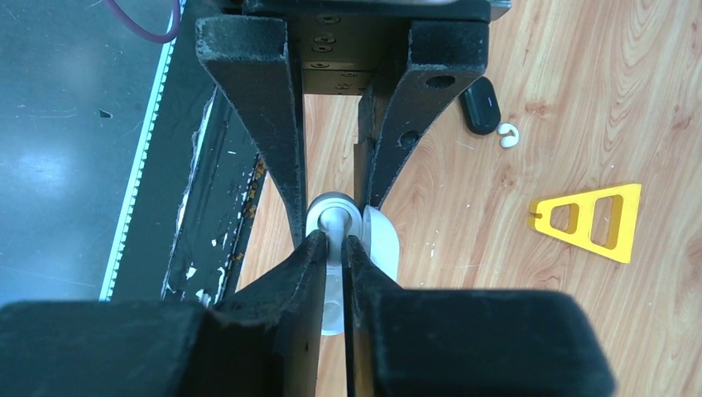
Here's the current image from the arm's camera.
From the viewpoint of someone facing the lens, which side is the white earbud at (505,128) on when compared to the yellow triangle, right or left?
right
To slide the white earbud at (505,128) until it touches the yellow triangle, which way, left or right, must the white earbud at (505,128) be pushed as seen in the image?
right
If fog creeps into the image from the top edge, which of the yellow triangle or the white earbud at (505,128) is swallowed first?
the white earbud
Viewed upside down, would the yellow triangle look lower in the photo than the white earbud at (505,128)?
no
